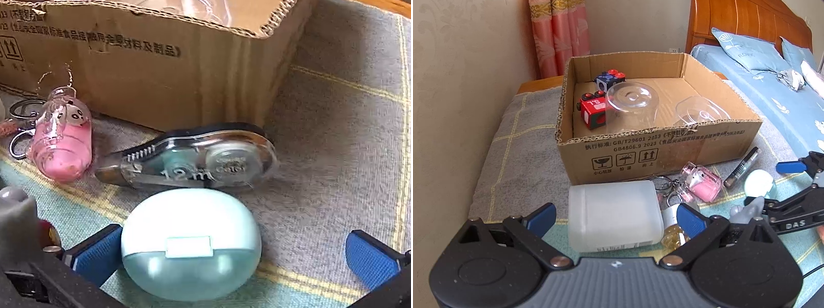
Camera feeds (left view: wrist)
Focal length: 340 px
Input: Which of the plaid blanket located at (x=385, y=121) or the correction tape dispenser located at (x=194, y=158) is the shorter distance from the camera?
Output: the correction tape dispenser
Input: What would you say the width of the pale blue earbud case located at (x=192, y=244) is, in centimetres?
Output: approx. 5.2 centimetres
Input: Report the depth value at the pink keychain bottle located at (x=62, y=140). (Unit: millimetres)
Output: approx. 154 millimetres
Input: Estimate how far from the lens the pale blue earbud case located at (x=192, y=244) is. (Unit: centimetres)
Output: approx. 11.5 centimetres
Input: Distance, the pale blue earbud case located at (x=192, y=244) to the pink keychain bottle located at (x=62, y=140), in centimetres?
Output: approx. 9.0 centimetres
